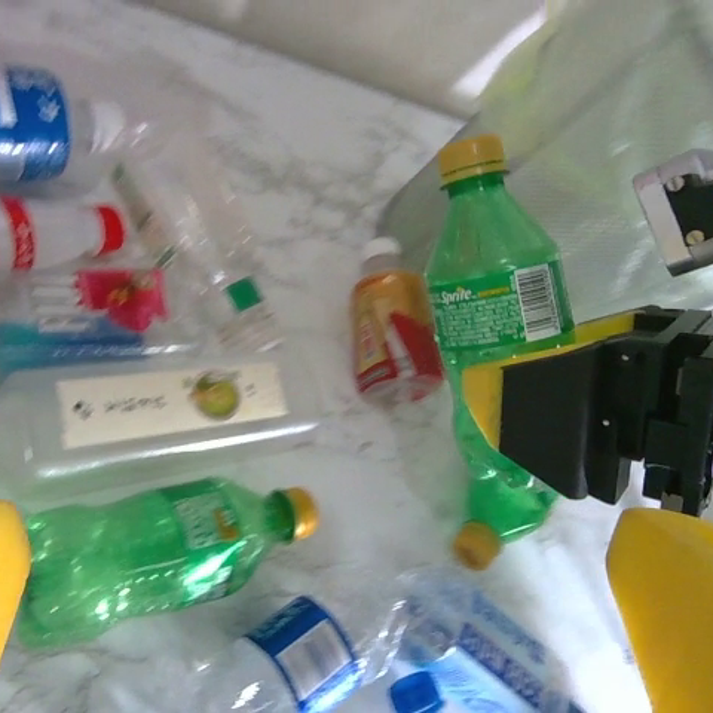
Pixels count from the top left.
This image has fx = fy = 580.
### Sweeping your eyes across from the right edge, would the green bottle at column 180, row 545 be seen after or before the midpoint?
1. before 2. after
2

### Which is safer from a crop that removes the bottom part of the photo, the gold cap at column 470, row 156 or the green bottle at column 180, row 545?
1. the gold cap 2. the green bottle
1

